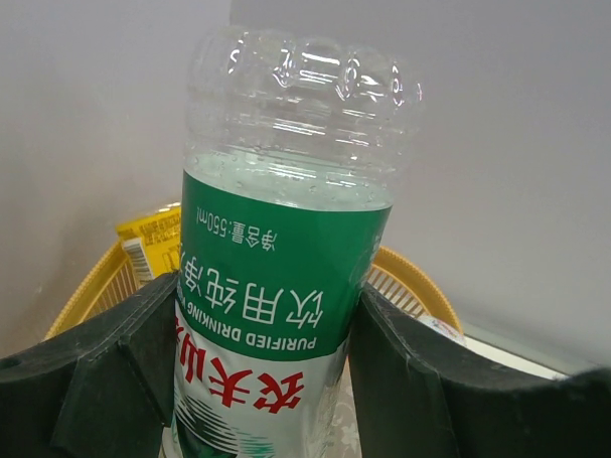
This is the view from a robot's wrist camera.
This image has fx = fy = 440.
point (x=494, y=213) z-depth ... 54.9 centimeters
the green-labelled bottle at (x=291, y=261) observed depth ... 9.9 centimeters
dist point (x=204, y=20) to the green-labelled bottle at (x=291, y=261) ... 38.6 centimeters
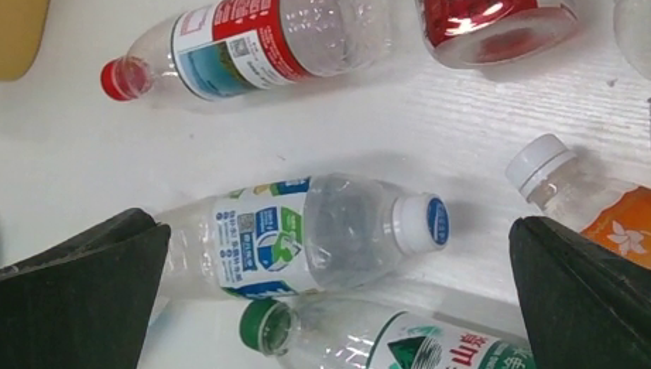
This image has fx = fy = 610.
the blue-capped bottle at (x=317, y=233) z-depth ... 31.8 centimeters
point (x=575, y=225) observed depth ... 25.6 centimeters
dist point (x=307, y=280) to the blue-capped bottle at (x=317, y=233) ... 2.6 centimeters
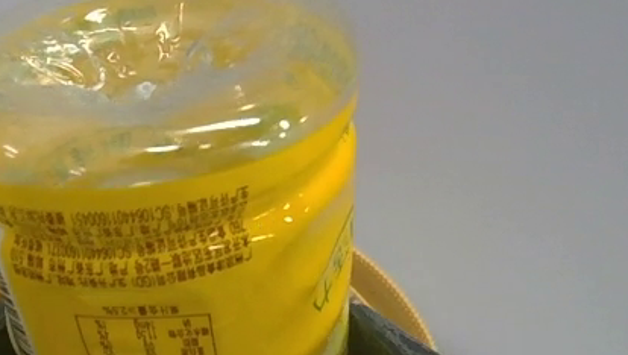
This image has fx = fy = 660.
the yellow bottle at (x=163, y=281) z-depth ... 8.7 centimeters
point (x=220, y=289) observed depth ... 9.1 centimeters
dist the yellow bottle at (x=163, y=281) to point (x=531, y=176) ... 49.6 centimeters
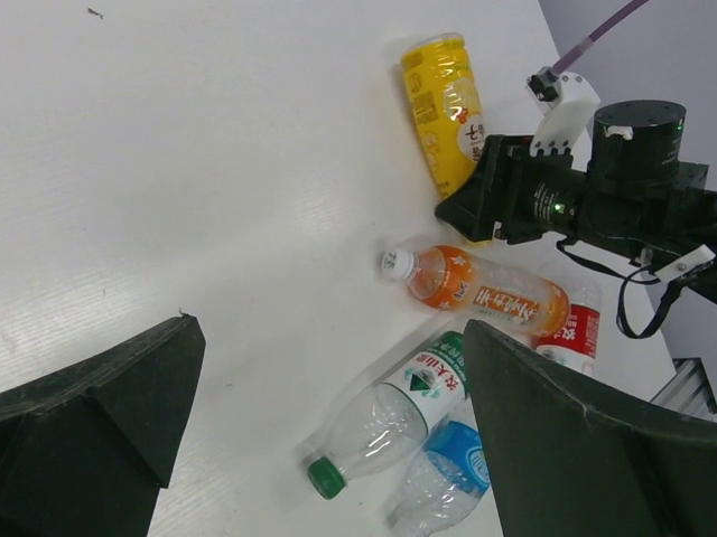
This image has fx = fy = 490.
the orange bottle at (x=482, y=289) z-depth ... 47.2 centimeters
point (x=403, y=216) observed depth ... 51.4 centimeters
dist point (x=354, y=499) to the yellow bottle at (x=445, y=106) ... 38.4 centimeters
